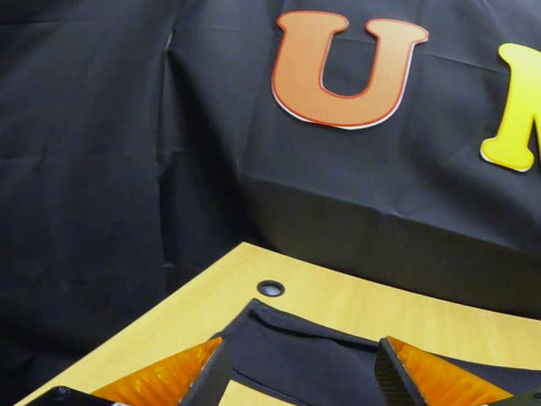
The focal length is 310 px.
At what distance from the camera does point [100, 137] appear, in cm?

Around 62.1 cm.

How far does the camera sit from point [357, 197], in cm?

58.9 cm or so.

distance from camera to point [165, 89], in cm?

I'd estimate 68.5 cm.

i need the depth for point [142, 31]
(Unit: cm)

Somewhere near 58.8 cm.

